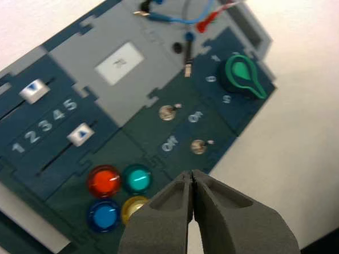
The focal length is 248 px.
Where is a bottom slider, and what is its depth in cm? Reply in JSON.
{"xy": [81, 135], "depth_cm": 22.8}
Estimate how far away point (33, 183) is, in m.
0.222
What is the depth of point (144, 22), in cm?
27.9
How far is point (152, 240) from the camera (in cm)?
7.0
